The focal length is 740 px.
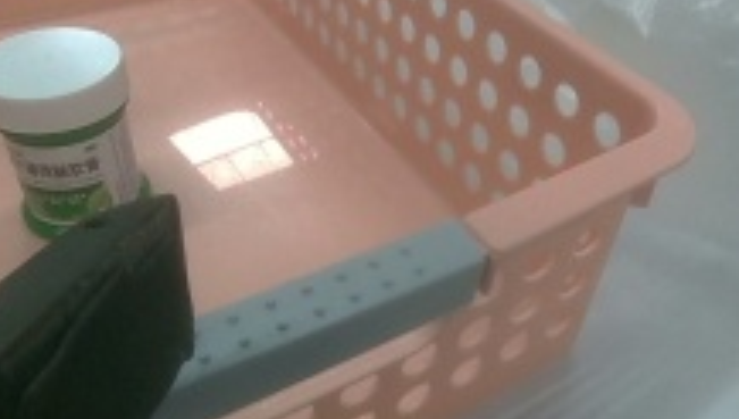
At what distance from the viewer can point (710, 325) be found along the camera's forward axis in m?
0.219

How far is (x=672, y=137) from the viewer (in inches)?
5.93

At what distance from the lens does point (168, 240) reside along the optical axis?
3.30 inches

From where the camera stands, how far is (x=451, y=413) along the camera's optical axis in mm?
191

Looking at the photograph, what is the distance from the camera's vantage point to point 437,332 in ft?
0.513

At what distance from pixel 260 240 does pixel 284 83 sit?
91mm

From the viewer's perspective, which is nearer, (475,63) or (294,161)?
(475,63)

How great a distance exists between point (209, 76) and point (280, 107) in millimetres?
39

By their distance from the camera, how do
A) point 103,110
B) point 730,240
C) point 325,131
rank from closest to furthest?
point 103,110
point 730,240
point 325,131

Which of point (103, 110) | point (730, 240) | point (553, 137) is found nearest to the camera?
point (553, 137)

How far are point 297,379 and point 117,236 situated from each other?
0.050m

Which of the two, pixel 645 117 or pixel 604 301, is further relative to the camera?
pixel 604 301

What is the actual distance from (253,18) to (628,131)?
0.750 ft

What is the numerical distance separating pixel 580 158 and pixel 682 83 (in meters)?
0.160

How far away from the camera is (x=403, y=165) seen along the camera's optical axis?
0.270 metres

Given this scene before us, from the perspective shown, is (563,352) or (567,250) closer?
(567,250)

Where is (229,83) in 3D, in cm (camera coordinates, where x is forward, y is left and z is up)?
(31.1, 5.7, 5.3)

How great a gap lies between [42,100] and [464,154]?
0.122m

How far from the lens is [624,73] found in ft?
0.555

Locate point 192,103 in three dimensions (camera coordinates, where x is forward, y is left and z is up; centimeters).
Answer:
(30.0, 7.0, 4.2)

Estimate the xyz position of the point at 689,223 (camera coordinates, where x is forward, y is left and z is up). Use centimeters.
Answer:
(25.3, -11.4, -0.5)

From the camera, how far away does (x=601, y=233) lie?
170 millimetres

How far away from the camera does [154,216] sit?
8.2 cm
